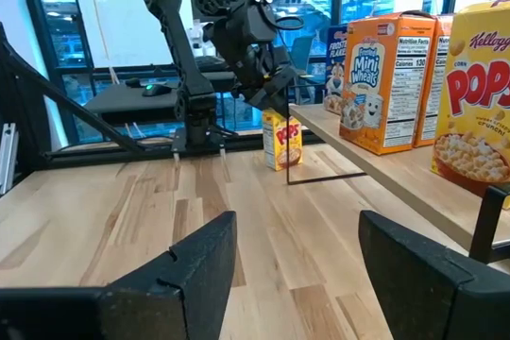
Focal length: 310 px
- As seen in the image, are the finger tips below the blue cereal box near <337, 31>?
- Yes.
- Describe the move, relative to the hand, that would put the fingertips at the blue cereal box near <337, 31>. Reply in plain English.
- Along the gripper's own axes, the blue cereal box near <337, 31> is offset from the fingertips by 3.1 inches right, 3.5 inches up and 14.6 inches forward.
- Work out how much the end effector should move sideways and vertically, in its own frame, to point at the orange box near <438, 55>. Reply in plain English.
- In the tool frame, pointing the fingers straight at the orange box near <438, 55> calls for a shift of 5.4 inches right and 2.3 inches up.
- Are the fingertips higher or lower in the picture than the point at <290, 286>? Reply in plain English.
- The fingertips are higher in the picture.
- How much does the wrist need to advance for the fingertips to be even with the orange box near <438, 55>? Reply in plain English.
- Ignoring sideways offset, the orange box near <438, 55> is ahead of the fingertips along the tool axis by 7.7 inches.
